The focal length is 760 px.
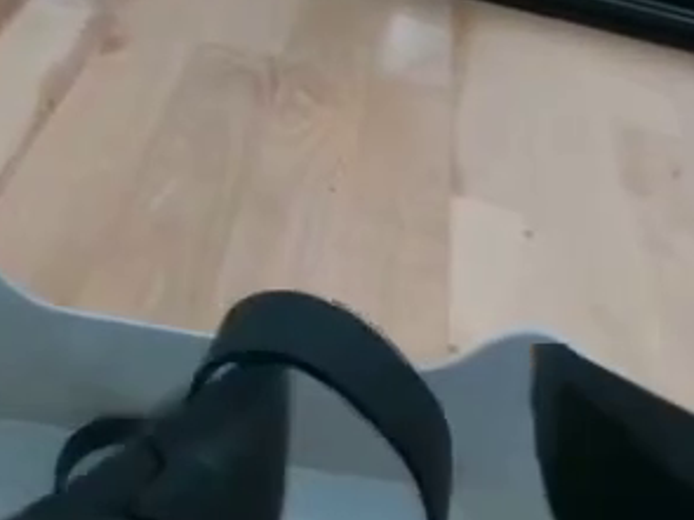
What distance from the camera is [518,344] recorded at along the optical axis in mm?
209

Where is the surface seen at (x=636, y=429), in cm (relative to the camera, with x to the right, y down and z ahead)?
(2.9, 1.7, 7.6)

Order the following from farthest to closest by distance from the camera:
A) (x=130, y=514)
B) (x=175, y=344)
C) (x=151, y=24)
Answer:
(x=151, y=24) → (x=175, y=344) → (x=130, y=514)

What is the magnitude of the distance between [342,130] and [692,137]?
0.213 m

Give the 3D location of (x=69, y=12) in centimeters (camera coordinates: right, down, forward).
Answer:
(-14.8, -13.1, 39.8)

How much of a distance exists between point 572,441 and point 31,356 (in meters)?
0.171

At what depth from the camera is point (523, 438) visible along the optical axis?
0.218 meters

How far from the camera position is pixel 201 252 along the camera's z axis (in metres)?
0.305

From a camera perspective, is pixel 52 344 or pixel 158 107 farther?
pixel 158 107

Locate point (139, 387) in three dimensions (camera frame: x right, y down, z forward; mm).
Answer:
(-60, 37, 221)

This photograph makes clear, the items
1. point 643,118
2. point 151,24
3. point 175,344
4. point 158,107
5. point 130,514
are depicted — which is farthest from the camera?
point 643,118

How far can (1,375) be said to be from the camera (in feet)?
0.722

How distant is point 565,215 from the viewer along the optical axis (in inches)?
14.54

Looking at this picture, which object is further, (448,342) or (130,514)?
(448,342)

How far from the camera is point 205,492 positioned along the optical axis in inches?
2.57

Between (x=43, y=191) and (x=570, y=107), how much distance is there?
0.949 feet

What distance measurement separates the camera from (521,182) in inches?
14.94

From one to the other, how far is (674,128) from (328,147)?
0.215 meters

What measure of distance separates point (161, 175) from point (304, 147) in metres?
0.071

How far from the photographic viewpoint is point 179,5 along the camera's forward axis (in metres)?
0.424

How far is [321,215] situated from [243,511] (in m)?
0.261

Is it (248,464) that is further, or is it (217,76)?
(217,76)

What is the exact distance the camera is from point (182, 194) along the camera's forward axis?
0.325m
